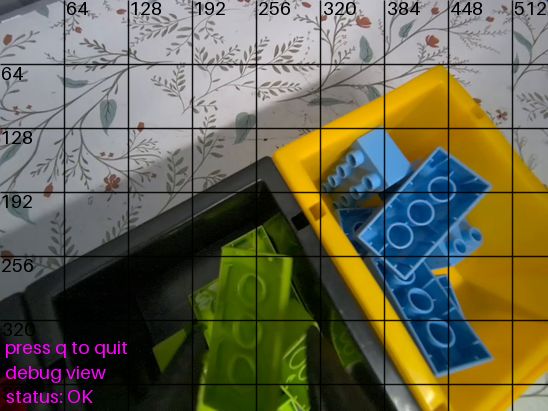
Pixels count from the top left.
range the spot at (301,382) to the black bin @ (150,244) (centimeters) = 8.9
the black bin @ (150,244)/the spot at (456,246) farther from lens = spot at (456,246)
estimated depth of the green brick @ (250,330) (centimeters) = 9.0
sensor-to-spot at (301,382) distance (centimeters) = 11.0
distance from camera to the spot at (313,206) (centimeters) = 11.5
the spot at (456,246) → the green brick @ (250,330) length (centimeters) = 13.1
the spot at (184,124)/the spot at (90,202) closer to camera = spot at (90,202)
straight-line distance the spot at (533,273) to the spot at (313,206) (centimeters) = 13.2
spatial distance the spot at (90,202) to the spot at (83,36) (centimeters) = 15.6
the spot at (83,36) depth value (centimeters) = 20.8
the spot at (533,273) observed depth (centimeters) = 14.7
